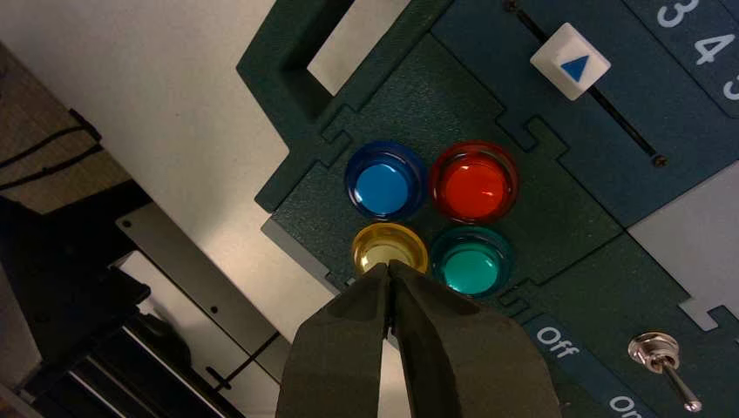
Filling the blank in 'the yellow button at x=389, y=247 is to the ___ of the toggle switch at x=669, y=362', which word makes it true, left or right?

left

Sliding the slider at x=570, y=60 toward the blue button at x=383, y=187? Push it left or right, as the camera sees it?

left

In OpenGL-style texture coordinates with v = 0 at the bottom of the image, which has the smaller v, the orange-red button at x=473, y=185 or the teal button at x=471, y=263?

the teal button

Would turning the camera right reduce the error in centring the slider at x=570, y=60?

yes

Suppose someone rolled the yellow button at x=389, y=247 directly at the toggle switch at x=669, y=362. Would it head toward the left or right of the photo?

right

